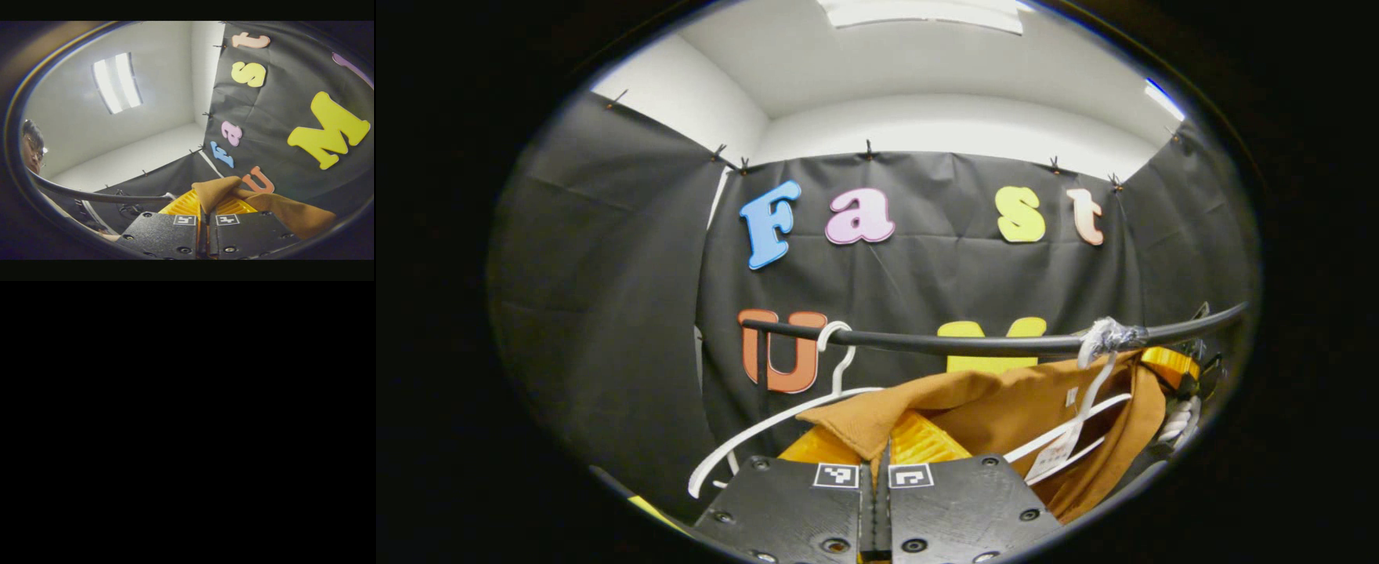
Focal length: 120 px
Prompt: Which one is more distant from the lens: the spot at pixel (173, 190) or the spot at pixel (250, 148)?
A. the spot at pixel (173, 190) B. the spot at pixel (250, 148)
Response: A. the spot at pixel (173, 190)

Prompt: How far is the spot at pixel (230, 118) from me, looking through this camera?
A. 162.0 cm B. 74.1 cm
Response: B. 74.1 cm

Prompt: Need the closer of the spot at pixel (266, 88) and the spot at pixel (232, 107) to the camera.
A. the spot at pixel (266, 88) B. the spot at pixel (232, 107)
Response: A. the spot at pixel (266, 88)

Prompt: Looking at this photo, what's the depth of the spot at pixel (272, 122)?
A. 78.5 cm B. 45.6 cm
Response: B. 45.6 cm

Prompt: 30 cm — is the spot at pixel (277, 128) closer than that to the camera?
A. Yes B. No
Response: B. No

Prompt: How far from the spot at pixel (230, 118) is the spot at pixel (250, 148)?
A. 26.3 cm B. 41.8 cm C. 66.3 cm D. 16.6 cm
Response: A. 26.3 cm

